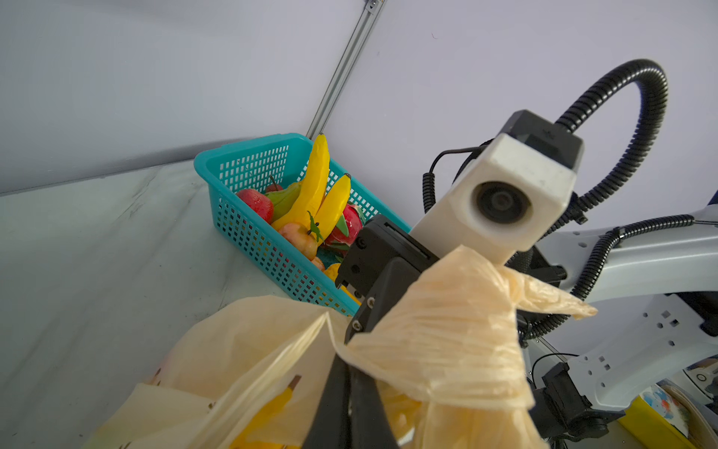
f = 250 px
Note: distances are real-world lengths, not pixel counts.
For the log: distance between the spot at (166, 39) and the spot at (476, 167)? 422 millimeters
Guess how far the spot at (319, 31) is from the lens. 548 millimeters
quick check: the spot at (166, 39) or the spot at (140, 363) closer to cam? The spot at (140, 363)
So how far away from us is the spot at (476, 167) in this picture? 103 millimeters
